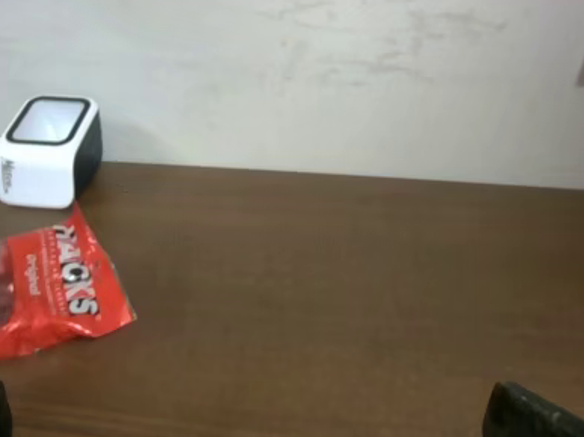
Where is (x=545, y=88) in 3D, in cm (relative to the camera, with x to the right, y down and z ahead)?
(29.5, -15.3, 60.3)

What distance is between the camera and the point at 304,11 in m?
0.556

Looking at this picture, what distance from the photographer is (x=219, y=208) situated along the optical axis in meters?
0.533

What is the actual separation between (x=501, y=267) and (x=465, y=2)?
0.966ft

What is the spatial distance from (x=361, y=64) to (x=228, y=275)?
31.1cm

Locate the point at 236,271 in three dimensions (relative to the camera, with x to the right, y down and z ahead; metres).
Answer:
(-0.050, 0.047, 0.430)

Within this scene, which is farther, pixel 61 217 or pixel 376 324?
pixel 61 217

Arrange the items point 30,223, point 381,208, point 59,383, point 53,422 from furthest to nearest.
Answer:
1. point 381,208
2. point 30,223
3. point 59,383
4. point 53,422

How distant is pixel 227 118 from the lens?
0.609m

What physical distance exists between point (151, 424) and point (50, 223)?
0.905 feet

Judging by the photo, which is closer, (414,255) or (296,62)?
(414,255)

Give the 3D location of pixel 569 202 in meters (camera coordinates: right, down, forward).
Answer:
(0.335, -0.019, 0.627)

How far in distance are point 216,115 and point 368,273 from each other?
289 millimetres

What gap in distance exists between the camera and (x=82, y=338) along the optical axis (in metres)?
0.340

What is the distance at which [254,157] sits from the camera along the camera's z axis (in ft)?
2.083

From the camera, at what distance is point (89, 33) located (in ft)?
1.827

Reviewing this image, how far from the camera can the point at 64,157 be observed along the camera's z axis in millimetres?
482

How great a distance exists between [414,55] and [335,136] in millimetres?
129

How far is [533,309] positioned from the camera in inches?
16.66

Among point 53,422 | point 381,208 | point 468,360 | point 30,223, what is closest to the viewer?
point 53,422

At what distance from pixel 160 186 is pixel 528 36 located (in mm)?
452

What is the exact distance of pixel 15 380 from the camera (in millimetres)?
300

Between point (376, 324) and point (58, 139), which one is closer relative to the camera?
point (376, 324)
